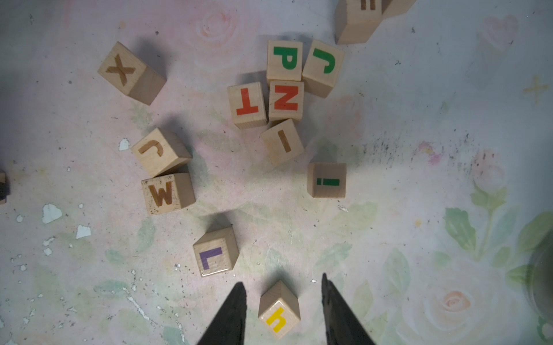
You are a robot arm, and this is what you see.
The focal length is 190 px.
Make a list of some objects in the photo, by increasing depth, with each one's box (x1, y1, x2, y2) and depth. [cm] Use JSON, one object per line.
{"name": "wooden letter block", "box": [335, 0, 383, 44], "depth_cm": 16.3}
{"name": "wooden letter block", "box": [98, 42, 166, 105], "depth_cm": 16.3}
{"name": "wooden letter block", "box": [267, 40, 303, 84], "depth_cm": 16.4}
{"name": "wooden letter block", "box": [302, 40, 344, 98], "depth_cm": 16.5}
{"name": "wooden letter block", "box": [268, 80, 304, 123], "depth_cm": 16.7}
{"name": "wooden letter block", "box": [227, 82, 268, 129], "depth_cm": 16.7}
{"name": "wooden letter block", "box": [131, 128, 192, 177], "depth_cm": 16.7}
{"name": "wooden letter block", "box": [261, 119, 304, 166], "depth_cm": 16.9}
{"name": "wooden letter block", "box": [141, 173, 196, 215], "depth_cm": 16.9}
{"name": "wooden letter block", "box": [307, 162, 346, 198], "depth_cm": 17.2}
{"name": "wooden letter block", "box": [193, 227, 239, 277], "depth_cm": 17.4}
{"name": "wooden letter block", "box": [258, 281, 301, 339], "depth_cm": 17.9}

